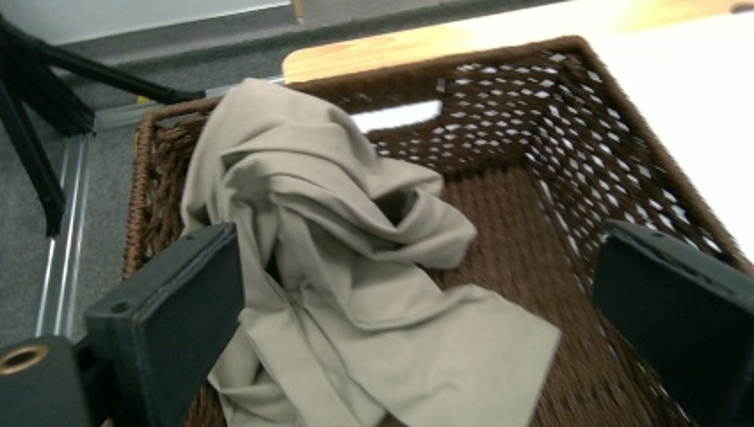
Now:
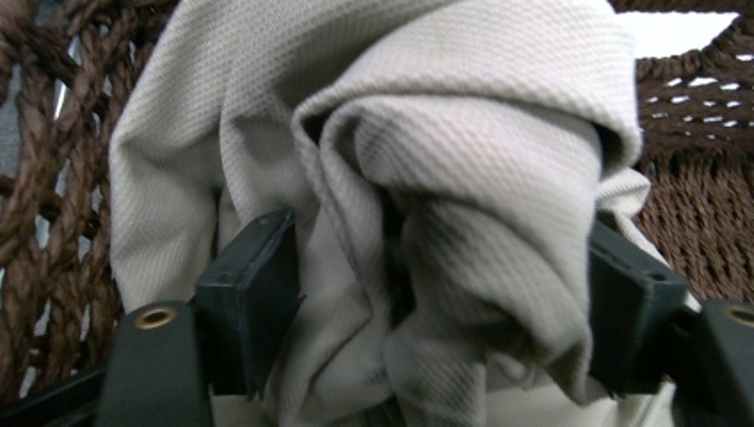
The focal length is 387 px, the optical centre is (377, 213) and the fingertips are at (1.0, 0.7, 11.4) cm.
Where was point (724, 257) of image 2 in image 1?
[512, 216]
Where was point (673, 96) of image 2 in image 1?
[444, 135]
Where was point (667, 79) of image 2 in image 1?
[430, 129]
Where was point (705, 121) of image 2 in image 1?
[478, 144]
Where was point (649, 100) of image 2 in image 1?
[433, 139]
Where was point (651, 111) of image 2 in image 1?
[440, 144]
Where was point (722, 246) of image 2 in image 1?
[511, 211]
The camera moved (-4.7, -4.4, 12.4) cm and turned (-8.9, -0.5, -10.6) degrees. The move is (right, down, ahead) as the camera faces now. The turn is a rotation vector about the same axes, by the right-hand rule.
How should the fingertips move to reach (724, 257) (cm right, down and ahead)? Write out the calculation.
Match in image 1: (512, 216)
Lens distortion: small
Corrected for the turn = (512, 216) rotated by (8.9, 0.5, 10.6) degrees = (519, 181)
Disparity in x = 519 - 724 = -205 px
Pixels from centre = 519 - 377 = 142 px
Depth = (focal length × move right - pixels from centre × move ahead) / disparity = (387 × (-4.7) - 142 × 12.4) / (-205) = (-1818.9 - 1760.8) / (-205) = -3579.7 / (-205) = 17.5 cm
Right of the camera ≈ 15.9 cm
Down from the camera ≈ 2.0 cm
From the fingertips = (right, down, depth) - fingertips = (15.9, 2.0, 17.5) - (1.0, 0.7, 11.4) = (14.9, 1.3, 6.1) cm
Between the fingers? no
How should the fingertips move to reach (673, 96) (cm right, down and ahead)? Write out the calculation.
Match in image 1: (444, 135)
Lens distortion: small
Corrected for the turn = (444, 135) rotated by (8.9, 0.5, 10.6) degrees = (470, 85)
Disparity in x = 470 - 673 = -203 px
Pixels from centre = 470 - 377 = 93 px
Depth = (focal length × move right - pixels from centre × move ahead) / disparity = (387 × (-4.7) - 93 × 12.4) / (-203) = (-1818.9 - 1153.2) / (-203) = -2972.1 / (-203) = 14.6 cm
Right of the camera ≈ 11.3 cm
Down from the camera ≈ -4.5 cm
From the fingertips = (right, down, depth) - fingertips = (11.3, -4.5, 14.6) - (1.0, 0.7, 11.4) = (10.3, -5.2, 3.2) cm
Between the fingers? no
